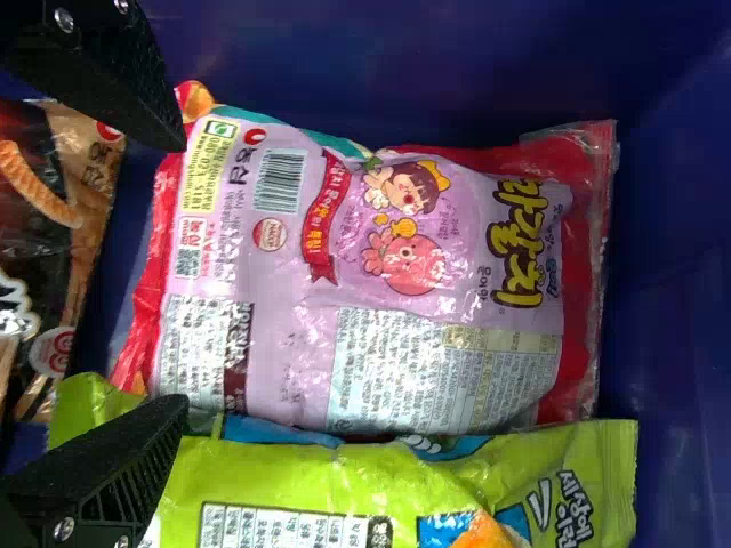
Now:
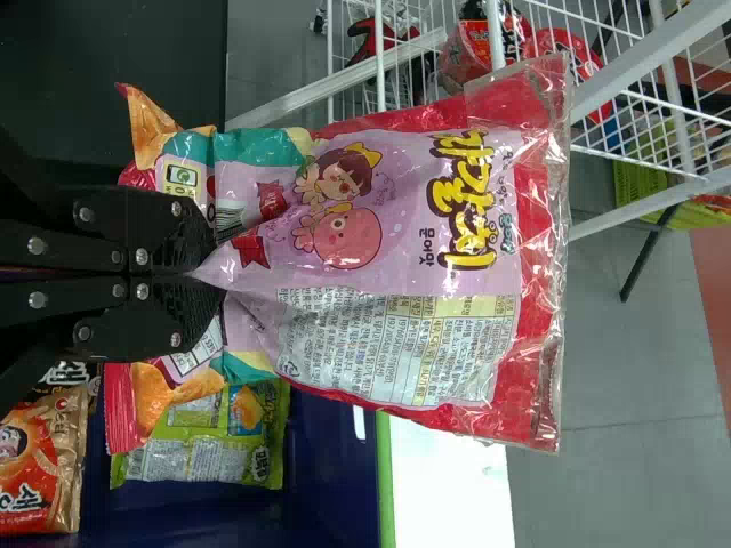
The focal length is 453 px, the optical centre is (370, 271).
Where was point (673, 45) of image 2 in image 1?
out of view
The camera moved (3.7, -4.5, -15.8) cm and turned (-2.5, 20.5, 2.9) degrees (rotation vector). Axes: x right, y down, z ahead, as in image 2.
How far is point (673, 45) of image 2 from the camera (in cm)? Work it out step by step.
Same point in image 1: out of view, so can't triangulate
Estimated depth ≈ 26.3 cm
